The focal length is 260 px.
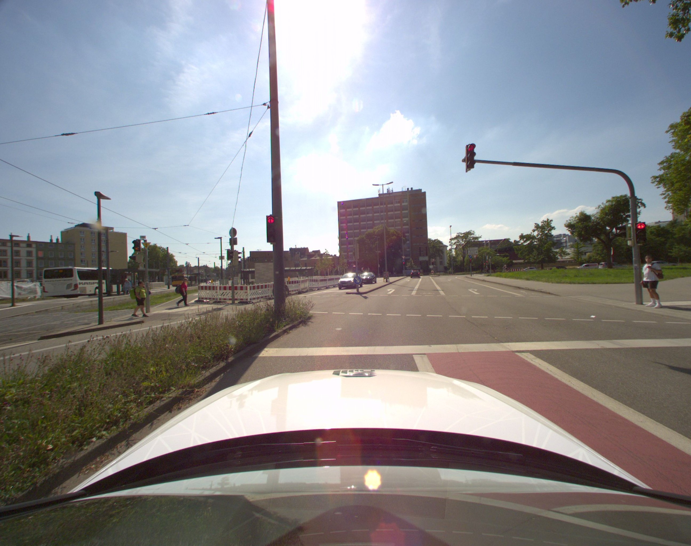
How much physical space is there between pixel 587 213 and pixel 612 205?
3412 mm

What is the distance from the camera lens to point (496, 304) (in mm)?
11046

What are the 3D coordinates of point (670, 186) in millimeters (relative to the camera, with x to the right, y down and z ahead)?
(31953, -8408, 25824)

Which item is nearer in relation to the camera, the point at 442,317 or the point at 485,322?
the point at 485,322

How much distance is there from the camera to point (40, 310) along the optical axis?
15.1 meters

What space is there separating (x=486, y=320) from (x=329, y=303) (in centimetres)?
707

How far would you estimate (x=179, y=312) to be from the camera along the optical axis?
12313 millimetres

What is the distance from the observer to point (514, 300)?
12283mm

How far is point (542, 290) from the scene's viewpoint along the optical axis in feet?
53.4

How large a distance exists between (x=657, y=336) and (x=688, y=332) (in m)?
1.02

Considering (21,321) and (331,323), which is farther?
(21,321)

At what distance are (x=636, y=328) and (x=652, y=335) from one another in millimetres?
752

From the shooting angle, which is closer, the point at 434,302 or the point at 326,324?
the point at 326,324

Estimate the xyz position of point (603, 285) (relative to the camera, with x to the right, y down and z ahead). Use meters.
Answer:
(16.71, 0.89, 17.05)

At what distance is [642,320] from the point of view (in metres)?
7.28

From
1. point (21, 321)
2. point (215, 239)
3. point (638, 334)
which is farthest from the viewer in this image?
point (215, 239)

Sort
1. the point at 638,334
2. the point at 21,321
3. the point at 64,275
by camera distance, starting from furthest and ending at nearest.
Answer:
the point at 64,275 > the point at 21,321 > the point at 638,334

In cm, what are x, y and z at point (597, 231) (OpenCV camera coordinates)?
(3830, -618, 4004)

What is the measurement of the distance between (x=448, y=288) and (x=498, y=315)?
527 inches

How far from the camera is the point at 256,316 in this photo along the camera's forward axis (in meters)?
6.85

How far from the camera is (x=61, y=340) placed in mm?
7257

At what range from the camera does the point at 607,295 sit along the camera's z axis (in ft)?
41.7

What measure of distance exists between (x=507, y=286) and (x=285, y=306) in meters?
20.7
